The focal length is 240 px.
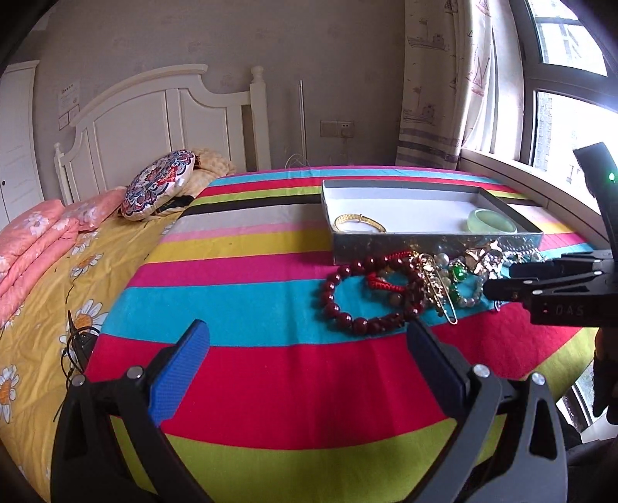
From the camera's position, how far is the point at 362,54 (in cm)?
86.2

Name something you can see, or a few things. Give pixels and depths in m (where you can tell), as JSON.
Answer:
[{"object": "white floor", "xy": [415, 214], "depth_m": 0.302}, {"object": "gold bangle", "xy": [360, 223]}, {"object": "green jade bangle", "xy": [493, 221]}, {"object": "dark red bead bracelet", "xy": [359, 298]}, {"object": "window", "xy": [572, 97]}, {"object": "black cable", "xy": [69, 338]}]

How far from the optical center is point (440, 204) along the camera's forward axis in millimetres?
337

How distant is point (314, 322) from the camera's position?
16.2cm

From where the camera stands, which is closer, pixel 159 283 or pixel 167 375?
pixel 167 375

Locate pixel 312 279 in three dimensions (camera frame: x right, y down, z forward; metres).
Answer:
(0.004, 0.020, 0.203)

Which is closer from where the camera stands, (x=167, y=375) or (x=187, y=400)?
(x=167, y=375)

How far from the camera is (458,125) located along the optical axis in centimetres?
60.1

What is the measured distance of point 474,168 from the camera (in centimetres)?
64.2

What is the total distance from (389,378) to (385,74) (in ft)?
4.381

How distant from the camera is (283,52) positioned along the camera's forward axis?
2.757ft

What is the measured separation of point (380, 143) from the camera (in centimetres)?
114.2

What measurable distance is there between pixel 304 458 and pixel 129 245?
78.1cm

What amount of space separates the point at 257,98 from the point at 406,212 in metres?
0.992

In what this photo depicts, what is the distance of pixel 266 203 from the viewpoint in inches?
14.09

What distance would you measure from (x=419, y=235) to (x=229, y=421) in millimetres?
207

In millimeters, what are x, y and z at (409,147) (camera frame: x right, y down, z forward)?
(433, -460, 883)

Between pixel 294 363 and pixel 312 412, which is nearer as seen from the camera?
pixel 312 412
